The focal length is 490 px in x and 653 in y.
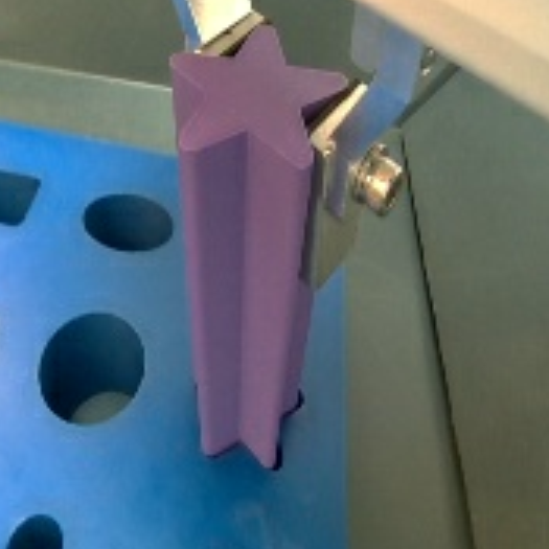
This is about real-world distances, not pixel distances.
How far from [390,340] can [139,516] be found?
174mm

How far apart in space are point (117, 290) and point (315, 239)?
0.417 ft

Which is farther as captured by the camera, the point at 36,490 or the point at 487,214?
the point at 487,214

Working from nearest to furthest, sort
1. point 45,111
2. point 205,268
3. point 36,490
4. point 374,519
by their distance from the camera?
point 205,268, point 36,490, point 374,519, point 45,111

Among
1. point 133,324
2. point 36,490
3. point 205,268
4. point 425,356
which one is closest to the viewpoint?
point 205,268

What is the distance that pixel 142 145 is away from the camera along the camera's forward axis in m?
0.353

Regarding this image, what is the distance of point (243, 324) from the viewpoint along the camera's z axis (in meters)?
0.147

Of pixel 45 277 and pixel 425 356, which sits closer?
pixel 45 277

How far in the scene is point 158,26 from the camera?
1.233 feet

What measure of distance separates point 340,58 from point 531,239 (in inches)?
6.97

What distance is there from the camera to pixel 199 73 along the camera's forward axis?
124mm

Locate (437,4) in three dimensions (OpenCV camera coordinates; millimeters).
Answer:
(24, -30, 75)

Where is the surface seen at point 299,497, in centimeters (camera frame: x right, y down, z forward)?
(0.9, 6.3, 18.1)

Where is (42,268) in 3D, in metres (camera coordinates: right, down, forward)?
(-0.106, -0.002, 0.219)

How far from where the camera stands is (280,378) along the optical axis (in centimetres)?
15.1

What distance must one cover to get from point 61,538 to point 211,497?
0.054 meters

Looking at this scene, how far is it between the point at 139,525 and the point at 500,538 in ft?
0.523

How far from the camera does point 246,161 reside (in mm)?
118

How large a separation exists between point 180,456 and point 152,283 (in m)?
0.067

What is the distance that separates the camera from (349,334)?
291 millimetres

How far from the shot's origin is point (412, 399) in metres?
0.273

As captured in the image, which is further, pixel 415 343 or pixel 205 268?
pixel 415 343

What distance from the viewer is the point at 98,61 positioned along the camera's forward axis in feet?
1.264
